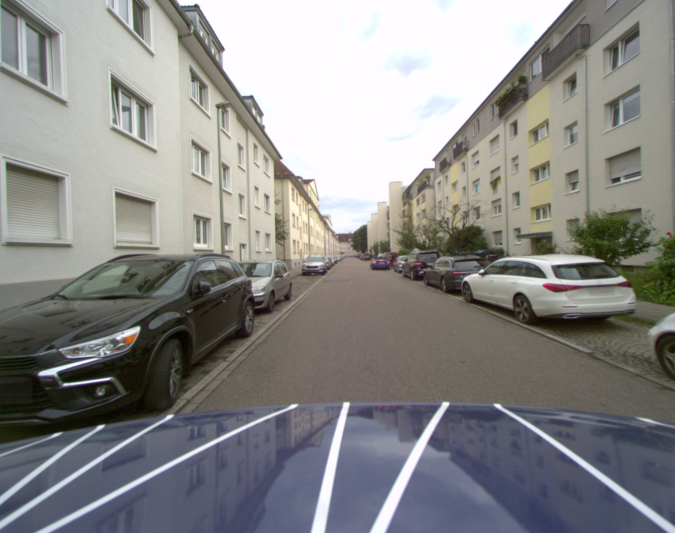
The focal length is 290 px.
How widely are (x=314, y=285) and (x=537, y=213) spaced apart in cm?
1654

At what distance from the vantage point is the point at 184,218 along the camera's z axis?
37.7 feet

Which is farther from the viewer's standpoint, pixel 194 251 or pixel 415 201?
pixel 415 201

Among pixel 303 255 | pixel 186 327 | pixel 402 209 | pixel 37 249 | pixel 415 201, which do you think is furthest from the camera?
pixel 402 209

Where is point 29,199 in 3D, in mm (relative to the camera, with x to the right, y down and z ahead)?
(-6103, -1333, 6010)

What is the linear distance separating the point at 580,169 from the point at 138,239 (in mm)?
21047

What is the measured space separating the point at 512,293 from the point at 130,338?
7.10 metres

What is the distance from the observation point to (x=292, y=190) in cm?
3384

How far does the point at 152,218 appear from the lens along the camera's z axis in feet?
31.1

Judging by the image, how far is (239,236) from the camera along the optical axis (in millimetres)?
17244

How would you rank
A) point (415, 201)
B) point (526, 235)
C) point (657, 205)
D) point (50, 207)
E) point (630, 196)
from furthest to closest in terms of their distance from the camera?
1. point (415, 201)
2. point (526, 235)
3. point (630, 196)
4. point (657, 205)
5. point (50, 207)

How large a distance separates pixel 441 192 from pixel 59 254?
4017 centimetres

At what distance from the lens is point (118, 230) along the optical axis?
827 centimetres

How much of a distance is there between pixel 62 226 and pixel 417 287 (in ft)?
43.2

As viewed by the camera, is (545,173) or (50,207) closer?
(50,207)

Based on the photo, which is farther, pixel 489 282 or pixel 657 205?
pixel 657 205

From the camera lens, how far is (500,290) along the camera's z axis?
23.5 feet

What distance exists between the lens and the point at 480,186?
28.0 m

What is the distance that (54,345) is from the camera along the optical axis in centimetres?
260

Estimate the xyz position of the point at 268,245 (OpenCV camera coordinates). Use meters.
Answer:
(-5.57, -1.74, 24.24)

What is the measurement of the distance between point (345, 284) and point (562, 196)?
14.2m

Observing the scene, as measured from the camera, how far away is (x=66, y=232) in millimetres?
6596

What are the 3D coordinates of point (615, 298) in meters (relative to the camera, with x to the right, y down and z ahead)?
(5.21, 0.60, 5.34)
